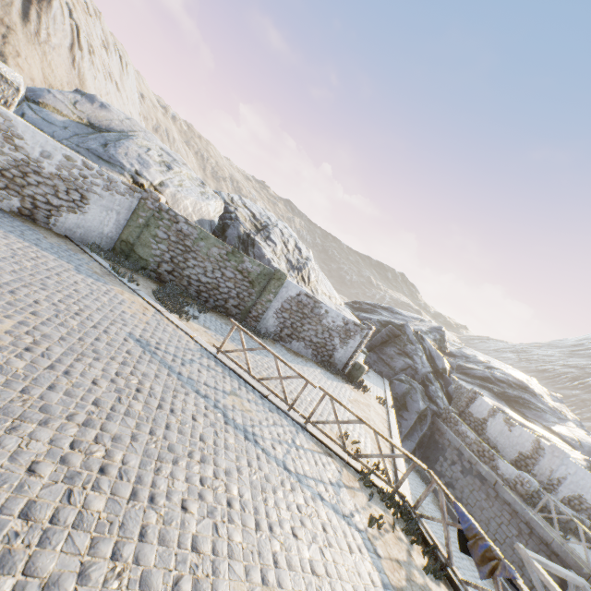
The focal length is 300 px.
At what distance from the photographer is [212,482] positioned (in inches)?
197

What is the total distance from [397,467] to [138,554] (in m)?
8.24

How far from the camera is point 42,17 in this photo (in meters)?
27.0

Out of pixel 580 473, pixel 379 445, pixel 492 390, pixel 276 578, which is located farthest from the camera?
pixel 492 390

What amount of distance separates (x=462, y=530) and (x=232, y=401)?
19.7ft

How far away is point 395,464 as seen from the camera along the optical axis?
961cm

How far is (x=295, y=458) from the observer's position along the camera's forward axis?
7.00 metres

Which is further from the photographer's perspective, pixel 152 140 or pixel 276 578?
pixel 152 140

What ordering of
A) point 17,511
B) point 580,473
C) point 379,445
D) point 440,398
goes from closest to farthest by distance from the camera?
point 17,511 < point 379,445 < point 580,473 < point 440,398

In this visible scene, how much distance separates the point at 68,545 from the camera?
3.19 m

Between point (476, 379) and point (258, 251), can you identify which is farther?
point (476, 379)

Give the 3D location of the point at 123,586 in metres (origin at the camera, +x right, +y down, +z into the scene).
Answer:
(-1.83, 3.10, 3.14)

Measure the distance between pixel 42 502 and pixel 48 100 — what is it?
673 inches

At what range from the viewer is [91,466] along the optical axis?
4.08 metres

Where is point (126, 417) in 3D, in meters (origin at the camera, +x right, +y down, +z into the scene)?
(-2.96, 2.15, 5.20)

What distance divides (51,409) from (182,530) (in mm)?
2674

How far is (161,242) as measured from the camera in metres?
12.5

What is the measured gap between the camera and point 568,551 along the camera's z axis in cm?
1199

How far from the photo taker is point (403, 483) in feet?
28.5

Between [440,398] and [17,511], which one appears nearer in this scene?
[17,511]

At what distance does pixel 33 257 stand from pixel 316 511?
9.90 meters

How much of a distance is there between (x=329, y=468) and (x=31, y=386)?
6.42 meters

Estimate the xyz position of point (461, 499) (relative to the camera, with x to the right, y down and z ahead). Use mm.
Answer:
(9273, 11391, 16531)
